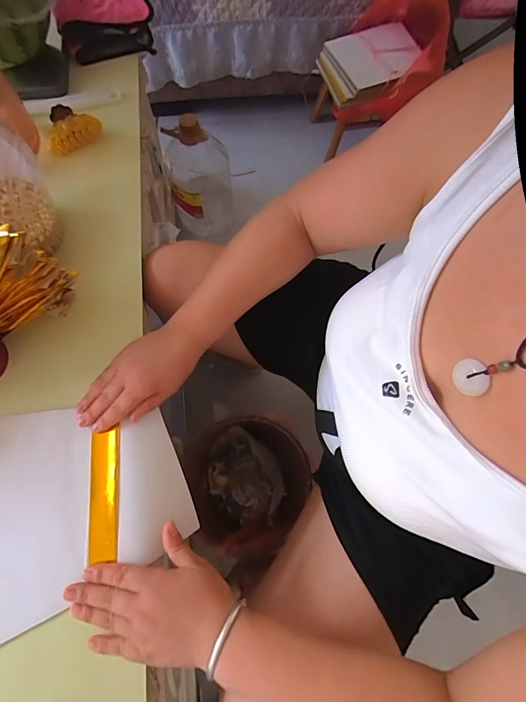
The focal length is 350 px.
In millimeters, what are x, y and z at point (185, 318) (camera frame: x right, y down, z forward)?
(-92, -39, 418)

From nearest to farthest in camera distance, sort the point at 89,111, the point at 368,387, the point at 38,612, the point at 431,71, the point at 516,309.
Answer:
the point at 516,309 → the point at 368,387 → the point at 38,612 → the point at 89,111 → the point at 431,71

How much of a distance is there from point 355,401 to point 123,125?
569 millimetres

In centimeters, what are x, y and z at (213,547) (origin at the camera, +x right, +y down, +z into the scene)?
(-8.4, 33.0, 60.7)

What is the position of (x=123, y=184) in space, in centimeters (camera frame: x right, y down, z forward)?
(-22.4, -26.7, 55.5)

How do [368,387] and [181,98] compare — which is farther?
[181,98]

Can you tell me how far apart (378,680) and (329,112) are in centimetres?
143.5

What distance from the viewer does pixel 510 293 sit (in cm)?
21.7

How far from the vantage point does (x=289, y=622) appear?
0.39 m

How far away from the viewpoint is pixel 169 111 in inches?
46.02

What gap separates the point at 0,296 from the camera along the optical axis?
0.40 m

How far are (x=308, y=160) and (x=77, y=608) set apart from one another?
49.67 inches

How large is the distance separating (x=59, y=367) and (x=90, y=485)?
0.521 ft

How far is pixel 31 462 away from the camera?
411mm

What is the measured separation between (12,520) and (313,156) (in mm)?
1240

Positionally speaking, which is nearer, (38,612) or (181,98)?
(38,612)

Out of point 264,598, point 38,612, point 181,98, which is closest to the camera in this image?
point 38,612

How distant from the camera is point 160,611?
1.134 feet

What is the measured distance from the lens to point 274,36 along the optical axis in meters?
0.97

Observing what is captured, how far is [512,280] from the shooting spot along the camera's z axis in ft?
0.71

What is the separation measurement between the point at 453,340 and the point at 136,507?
36.3 cm

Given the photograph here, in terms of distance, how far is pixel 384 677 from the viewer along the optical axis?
0.998ft
